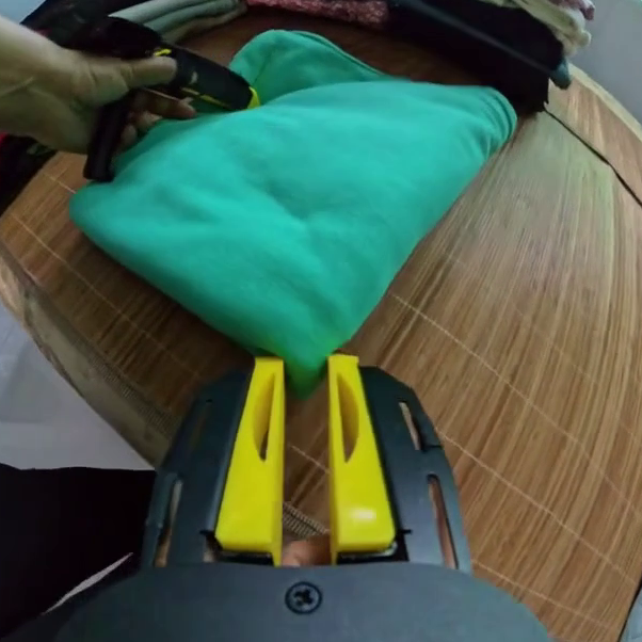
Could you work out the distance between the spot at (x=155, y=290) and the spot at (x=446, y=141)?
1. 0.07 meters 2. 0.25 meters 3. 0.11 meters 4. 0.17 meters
2
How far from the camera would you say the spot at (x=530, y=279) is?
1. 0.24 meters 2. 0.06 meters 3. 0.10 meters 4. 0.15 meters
1
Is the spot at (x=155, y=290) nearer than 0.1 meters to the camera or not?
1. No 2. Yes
1
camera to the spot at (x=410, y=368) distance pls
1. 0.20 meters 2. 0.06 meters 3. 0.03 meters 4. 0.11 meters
1
